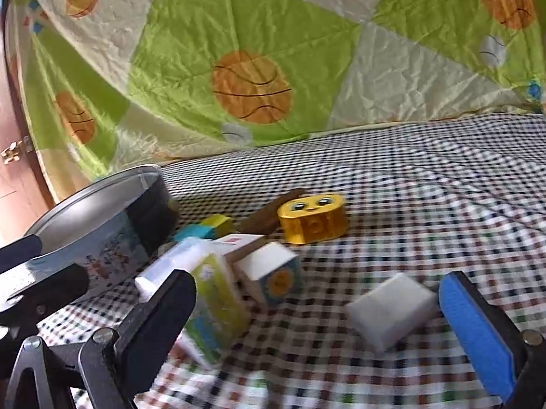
The yellow smiley block near (314,217) — depth? No need to be exact.
around 0.27 m
The small white block near (384,315) — depth? No need to be exact.
around 0.16 m
Determine the physical width of the yellow smiley block near (314,217). No need to be exact.
around 0.06 m
